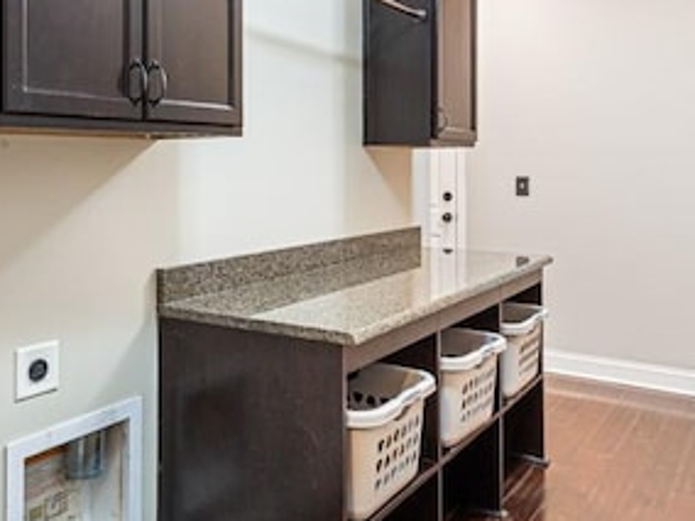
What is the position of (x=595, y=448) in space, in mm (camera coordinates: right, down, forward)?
(1081, 823, 3687)

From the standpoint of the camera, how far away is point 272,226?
2.61 m

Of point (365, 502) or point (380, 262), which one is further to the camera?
point (380, 262)

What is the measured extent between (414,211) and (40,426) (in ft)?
7.35

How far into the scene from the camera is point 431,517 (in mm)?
2408

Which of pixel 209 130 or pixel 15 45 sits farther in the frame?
pixel 209 130

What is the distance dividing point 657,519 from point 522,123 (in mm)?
2607

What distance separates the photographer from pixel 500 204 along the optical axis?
5027 millimetres

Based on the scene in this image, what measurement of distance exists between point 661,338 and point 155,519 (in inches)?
134

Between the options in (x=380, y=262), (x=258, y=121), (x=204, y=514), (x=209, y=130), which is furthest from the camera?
(x=380, y=262)

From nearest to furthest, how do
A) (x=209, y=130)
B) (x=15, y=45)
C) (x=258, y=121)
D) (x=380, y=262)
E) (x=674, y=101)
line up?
(x=15, y=45) < (x=209, y=130) < (x=258, y=121) < (x=380, y=262) < (x=674, y=101)

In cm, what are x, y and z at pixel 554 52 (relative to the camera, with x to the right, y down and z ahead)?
(123, -128, 474)

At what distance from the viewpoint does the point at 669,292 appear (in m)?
4.60

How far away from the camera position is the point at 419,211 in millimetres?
3728

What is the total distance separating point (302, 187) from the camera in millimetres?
2767

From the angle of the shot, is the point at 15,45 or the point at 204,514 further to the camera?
the point at 204,514

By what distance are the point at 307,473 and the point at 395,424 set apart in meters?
0.28

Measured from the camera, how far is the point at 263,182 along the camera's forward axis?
8.35ft

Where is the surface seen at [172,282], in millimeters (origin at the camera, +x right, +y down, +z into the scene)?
(-499, 60, 2123)

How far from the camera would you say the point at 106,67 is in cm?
142

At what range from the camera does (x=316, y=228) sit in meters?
2.87

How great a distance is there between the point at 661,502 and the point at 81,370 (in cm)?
230

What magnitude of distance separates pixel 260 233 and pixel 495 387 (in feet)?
3.38
